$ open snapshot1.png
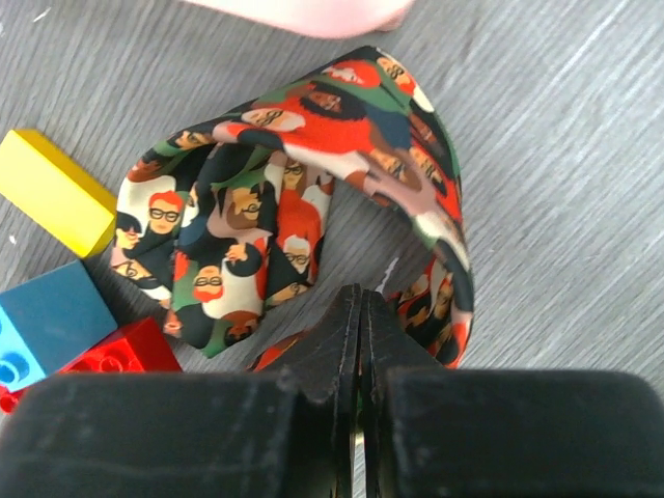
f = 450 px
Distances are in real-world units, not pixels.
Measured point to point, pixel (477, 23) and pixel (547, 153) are 5 centimeters apart.
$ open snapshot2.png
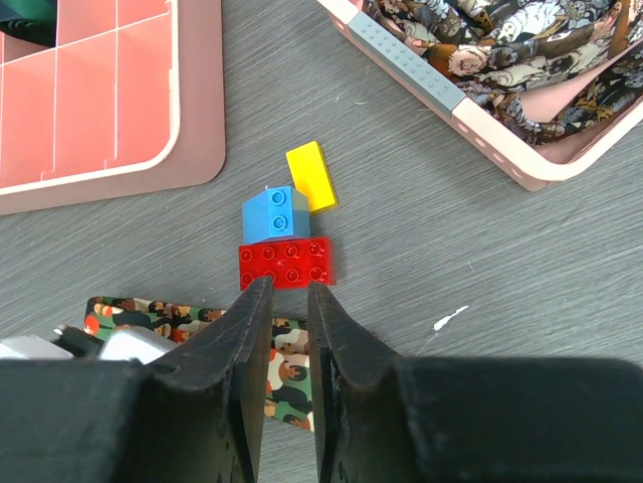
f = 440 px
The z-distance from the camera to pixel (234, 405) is 8 centimeters.
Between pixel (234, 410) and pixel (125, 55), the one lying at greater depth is pixel (125, 55).
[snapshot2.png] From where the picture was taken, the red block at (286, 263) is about 29 centimeters away.
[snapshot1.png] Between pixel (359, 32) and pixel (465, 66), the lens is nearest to pixel (359, 32).
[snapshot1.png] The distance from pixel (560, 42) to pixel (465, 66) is 3 centimeters.
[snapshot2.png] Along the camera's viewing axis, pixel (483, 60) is 26 centimeters out.
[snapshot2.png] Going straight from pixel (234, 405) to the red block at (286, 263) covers 21 centimeters.
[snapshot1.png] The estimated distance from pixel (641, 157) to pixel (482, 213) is 6 centimeters.
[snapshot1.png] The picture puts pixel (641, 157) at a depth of 15 centimeters.
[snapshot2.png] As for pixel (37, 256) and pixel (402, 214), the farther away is pixel (37, 256).
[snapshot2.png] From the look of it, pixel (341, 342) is 9 centimeters from the camera.
